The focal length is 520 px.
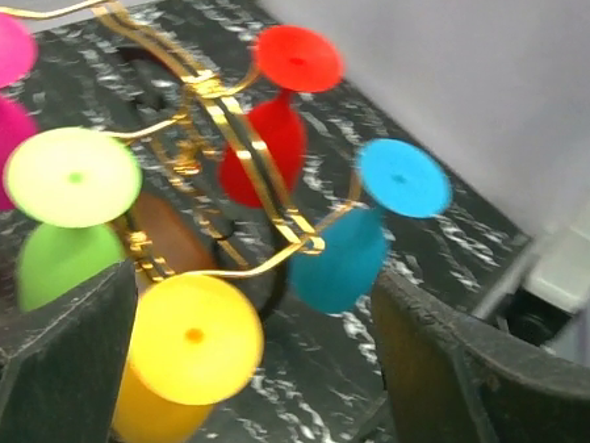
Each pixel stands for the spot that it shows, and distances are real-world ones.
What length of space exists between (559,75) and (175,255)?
0.58 m

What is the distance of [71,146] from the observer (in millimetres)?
312

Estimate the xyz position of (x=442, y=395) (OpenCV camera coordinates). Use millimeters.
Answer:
(26, 31, 95)

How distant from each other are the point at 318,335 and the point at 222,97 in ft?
1.13

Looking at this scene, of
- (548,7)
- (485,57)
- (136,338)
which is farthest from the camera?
(485,57)

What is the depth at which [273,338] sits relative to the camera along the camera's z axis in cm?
58.4

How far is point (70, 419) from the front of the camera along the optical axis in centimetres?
9.8

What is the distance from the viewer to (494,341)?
9.3cm

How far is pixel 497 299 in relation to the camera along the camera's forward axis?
741mm

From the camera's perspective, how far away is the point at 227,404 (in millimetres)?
522

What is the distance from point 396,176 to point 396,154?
23mm

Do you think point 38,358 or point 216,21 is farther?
point 216,21

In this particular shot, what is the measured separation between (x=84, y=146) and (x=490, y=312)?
589 millimetres

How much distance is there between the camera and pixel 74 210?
29.2 centimetres

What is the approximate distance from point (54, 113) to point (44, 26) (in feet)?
0.61

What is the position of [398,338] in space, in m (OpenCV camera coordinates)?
(0.024, 0.027, 0.123)

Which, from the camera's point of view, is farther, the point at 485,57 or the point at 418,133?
the point at 418,133

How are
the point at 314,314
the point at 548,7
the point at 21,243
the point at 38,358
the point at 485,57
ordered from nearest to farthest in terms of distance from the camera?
the point at 38,358 → the point at 21,243 → the point at 314,314 → the point at 548,7 → the point at 485,57

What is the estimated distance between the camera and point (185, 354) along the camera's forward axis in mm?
282

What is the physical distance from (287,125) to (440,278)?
36.6 cm

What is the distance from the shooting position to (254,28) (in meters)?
0.92

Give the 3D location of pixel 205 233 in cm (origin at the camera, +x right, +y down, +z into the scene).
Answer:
(-10.9, 1.4, 62.4)

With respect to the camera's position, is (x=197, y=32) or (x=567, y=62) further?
(x=197, y=32)
